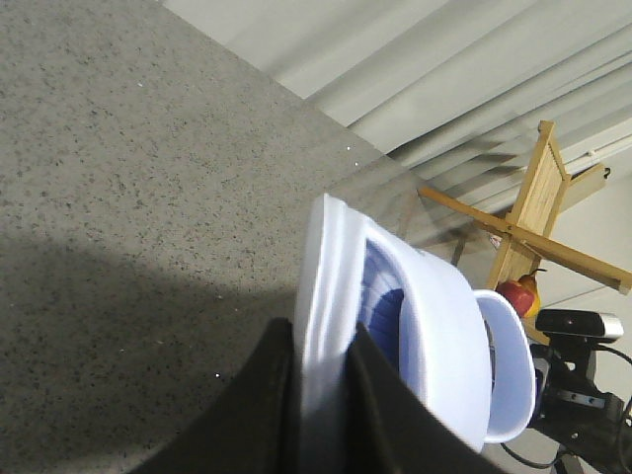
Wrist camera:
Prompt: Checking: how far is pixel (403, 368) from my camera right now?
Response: Roughly 13.4 cm

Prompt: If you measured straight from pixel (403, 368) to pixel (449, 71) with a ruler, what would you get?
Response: Roughly 65.9 cm

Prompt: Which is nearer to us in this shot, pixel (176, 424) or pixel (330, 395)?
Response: Pixel (330, 395)

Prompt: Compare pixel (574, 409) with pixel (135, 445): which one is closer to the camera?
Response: Pixel (135, 445)

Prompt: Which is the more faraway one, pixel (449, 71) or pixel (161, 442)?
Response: Pixel (449, 71)

